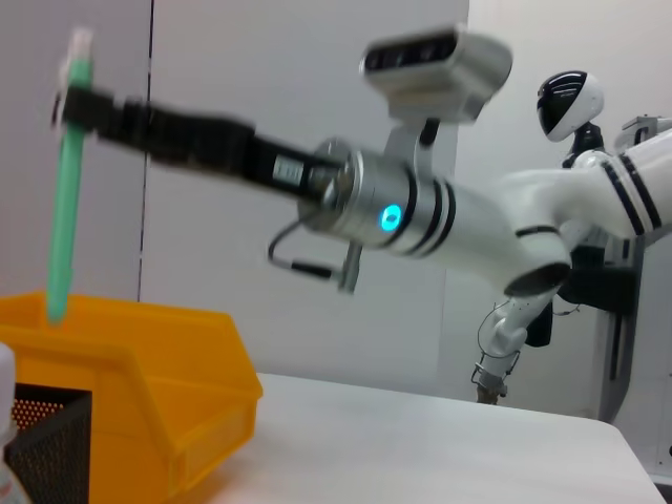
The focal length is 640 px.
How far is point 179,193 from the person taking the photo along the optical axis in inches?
33.58

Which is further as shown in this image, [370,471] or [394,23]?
[394,23]

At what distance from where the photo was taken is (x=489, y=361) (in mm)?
1997

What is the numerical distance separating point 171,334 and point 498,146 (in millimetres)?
2246

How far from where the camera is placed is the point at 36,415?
1.128 ft

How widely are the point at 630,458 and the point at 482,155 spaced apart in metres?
2.09

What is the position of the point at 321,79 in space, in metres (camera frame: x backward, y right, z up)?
(-0.807, -0.009, 0.222)

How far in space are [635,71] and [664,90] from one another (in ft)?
0.41

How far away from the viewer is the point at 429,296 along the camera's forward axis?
2.610 feet

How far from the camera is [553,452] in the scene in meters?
0.61

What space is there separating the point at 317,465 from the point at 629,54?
7.986ft

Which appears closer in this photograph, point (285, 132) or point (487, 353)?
point (285, 132)

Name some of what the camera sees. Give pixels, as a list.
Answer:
- green stick (65, 209)

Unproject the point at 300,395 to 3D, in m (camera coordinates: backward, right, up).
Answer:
(-0.734, -0.032, -0.161)

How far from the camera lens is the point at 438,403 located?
73.7 centimetres

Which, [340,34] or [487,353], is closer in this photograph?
[340,34]

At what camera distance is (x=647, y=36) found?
8.034ft

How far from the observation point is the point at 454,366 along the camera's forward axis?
2.66 meters
